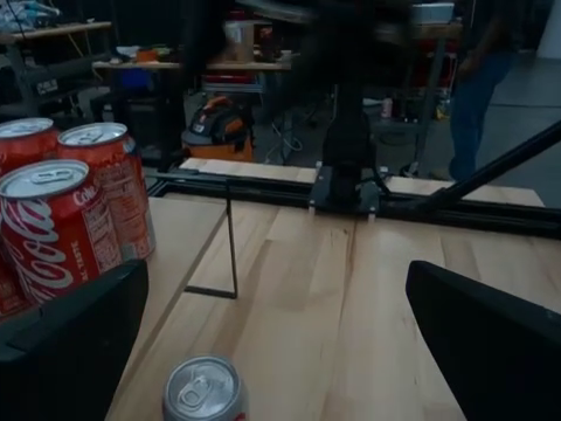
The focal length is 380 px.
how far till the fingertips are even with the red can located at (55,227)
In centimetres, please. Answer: 10.9
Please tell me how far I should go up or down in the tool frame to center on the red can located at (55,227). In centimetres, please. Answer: 2.8 down
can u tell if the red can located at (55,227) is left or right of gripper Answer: left
